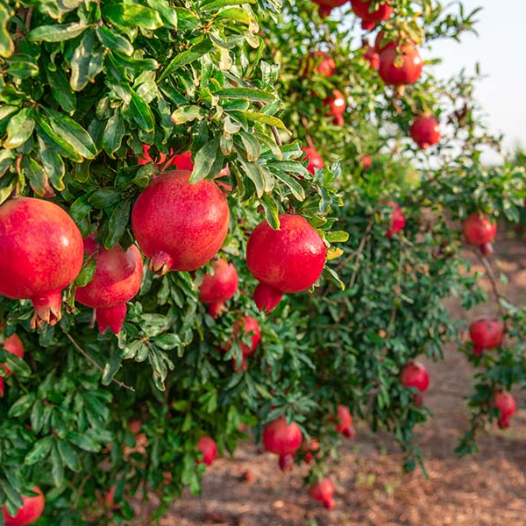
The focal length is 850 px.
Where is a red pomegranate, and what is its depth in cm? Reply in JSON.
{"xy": [31, 254], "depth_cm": 64.4}
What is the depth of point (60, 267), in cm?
65.5
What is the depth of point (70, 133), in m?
0.69
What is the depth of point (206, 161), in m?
0.69
